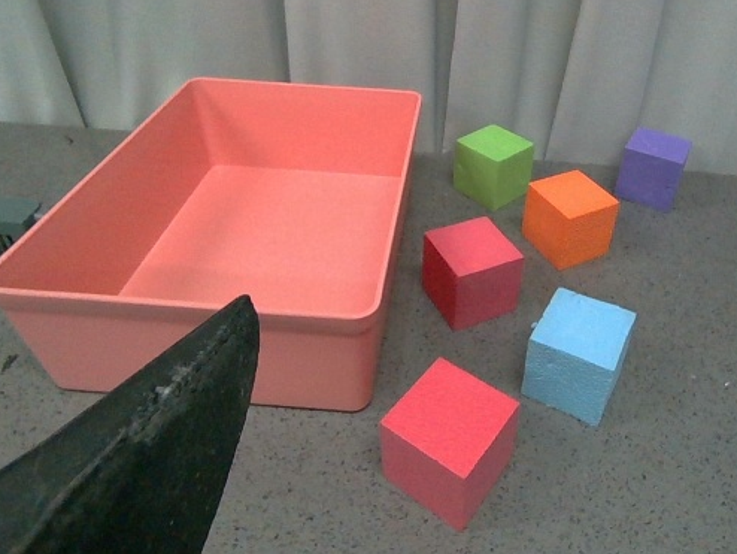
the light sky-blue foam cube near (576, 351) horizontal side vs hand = right
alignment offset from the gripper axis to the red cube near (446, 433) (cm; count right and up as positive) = -1.1, -20.7
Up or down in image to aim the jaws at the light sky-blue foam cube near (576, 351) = down
